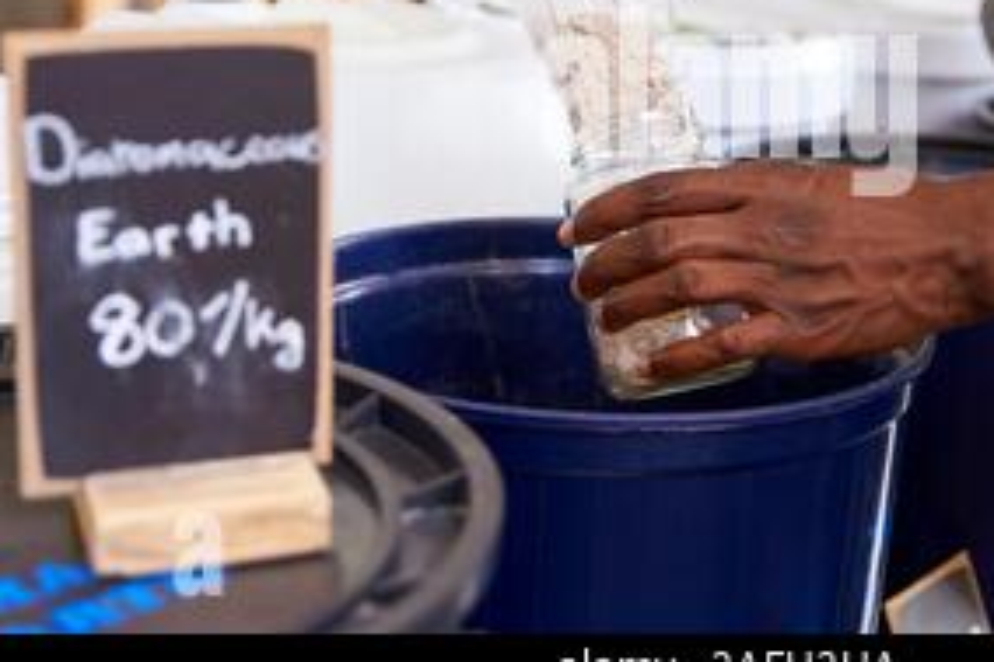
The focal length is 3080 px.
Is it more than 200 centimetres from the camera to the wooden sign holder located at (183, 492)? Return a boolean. False
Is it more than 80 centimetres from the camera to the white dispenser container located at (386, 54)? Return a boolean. True
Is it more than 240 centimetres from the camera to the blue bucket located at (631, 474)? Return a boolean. False
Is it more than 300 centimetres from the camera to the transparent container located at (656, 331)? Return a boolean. False
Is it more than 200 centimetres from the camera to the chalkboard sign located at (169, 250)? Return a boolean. False
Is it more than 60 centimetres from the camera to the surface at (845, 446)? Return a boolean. True
